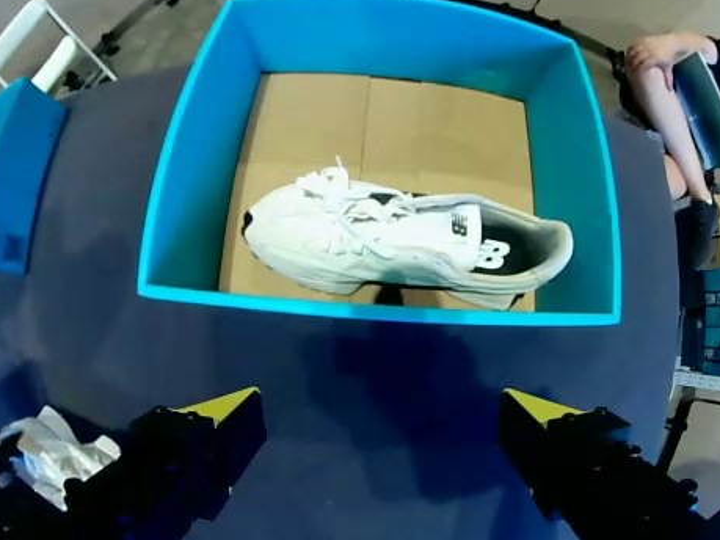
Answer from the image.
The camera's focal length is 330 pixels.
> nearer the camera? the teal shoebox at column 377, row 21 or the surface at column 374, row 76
the teal shoebox at column 377, row 21
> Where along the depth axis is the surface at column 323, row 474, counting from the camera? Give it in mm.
318 millimeters
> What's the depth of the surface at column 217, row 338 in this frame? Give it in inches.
13.2 inches
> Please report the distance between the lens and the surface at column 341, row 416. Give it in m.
0.327 meters
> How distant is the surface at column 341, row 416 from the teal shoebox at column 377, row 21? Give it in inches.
16.5 inches
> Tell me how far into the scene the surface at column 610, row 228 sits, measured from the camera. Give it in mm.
217 millimeters
